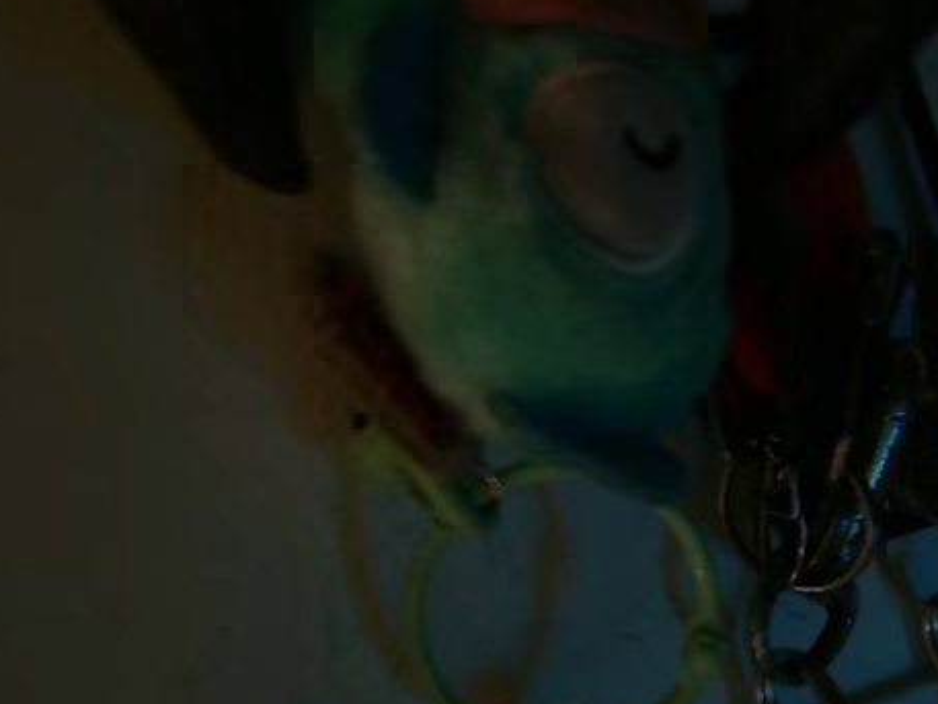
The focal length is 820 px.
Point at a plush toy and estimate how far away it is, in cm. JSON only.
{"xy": [512, 62], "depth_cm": 7.3}
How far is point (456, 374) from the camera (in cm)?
8.4
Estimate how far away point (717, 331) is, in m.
0.085
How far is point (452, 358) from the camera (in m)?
0.083
